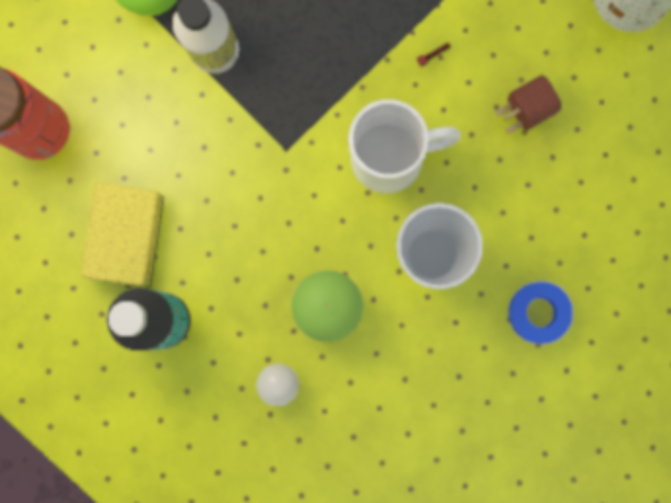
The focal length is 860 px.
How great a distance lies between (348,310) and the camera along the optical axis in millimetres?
844

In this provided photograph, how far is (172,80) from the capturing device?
0.936 meters

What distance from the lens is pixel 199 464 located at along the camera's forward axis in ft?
2.943

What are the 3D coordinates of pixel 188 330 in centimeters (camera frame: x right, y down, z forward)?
(-15.3, 8.3, 90.5)

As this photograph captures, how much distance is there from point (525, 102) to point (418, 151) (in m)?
0.122

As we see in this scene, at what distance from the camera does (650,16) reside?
34.34 inches

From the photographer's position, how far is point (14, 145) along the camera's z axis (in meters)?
0.856

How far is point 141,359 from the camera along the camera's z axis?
0.909m

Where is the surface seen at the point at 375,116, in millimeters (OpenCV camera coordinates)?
(41, -136, 872)

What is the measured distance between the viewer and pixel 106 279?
34.91 inches

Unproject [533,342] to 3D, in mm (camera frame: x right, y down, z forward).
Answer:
(204, 94, 877)

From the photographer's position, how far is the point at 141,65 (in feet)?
3.079

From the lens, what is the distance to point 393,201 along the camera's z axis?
0.915m
